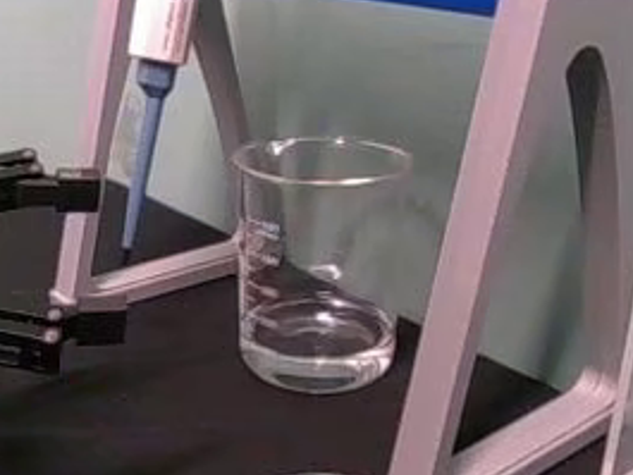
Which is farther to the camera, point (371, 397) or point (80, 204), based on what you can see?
point (371, 397)

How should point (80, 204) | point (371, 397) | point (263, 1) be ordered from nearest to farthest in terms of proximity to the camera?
point (80, 204), point (371, 397), point (263, 1)

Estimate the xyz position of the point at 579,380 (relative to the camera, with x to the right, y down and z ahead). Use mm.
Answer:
(133, 73, 474)

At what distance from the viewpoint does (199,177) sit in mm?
741

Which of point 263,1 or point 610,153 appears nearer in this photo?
point 610,153

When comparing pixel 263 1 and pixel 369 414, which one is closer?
pixel 369 414

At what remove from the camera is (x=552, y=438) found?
17.03 inches

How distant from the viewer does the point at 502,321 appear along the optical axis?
0.532 metres

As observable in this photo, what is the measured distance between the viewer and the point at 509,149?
1.139 ft

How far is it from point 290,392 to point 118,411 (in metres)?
0.090

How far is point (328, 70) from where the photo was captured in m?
0.605

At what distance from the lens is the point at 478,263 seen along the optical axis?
35.5cm

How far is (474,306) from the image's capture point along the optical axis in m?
0.359

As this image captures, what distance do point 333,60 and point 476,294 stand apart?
0.280 metres

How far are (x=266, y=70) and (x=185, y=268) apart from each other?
147 mm

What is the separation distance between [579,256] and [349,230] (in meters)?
0.120

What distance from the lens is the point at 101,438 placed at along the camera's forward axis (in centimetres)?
44.7

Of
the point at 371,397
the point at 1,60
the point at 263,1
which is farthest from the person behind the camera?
the point at 1,60

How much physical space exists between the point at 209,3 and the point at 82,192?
0.209 metres

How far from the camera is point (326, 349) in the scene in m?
0.492

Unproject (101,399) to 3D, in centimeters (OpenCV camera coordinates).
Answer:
(-11.2, 8.5, 48.2)

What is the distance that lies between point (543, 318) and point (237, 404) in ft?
0.561

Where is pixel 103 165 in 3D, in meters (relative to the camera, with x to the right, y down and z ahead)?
(-0.126, -0.042, 0.559)
